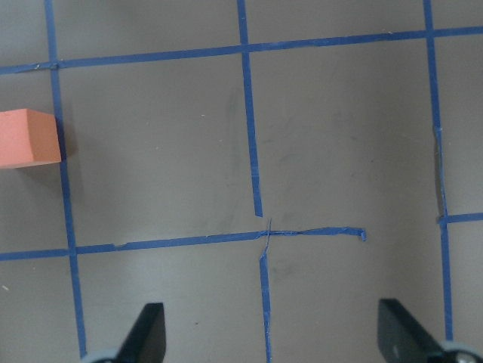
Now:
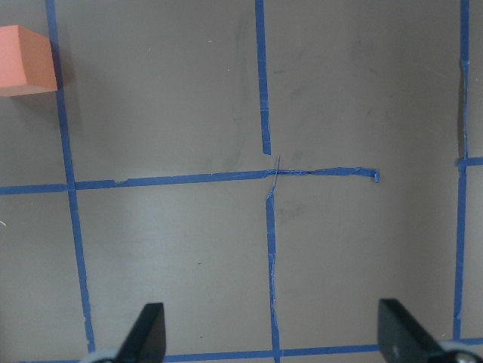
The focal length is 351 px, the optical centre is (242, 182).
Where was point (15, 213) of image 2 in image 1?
[17, 278]
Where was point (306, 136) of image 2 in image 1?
[295, 199]
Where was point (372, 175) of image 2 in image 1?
[359, 234]
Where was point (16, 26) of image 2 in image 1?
[25, 110]
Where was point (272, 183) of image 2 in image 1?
[265, 243]
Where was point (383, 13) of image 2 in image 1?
[361, 86]
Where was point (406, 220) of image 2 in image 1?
[393, 276]
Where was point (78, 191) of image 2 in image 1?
[78, 255]
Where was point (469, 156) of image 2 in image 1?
[449, 214]
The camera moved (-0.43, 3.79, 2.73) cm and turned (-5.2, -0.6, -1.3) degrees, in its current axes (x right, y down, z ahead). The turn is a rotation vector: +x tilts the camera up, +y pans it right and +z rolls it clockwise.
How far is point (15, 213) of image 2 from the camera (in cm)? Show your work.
In image 1: (17, 278)
Lens distortion: small
Corrected for the turn = (17, 278) rotated by (5.2, 0.6, 1.3) degrees = (25, 239)
Parallax in y = 239 - 213 = 26 px
Pixels from centre = 239 - 182 = 57 px
Depth = (focal length × move down - pixels from centre × move ahead) / parallax = (351 × 3.79 - 57 × 2.73) / 26 = (1330.29 - 155.61) / 26 = 1174.68 / 26 = 45.2 cm
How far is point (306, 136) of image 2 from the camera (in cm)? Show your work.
In image 1: (295, 199)
Lens distortion: small
Corrected for the turn = (295, 199) rotated by (5.2, 0.6, 1.3) degrees = (299, 168)
Parallax in y = 168 - 136 = 32 px
Pixels from centre = 168 - 182 = -14 px
Depth = (focal length × move down - pixels from centre × move ahead) / parallax = (351 × 3.79 - (-14) × 2.73) / 32 = (1330.29 - (-38.22)) / 32 = 1368.51 / 32 = 42.8 cm
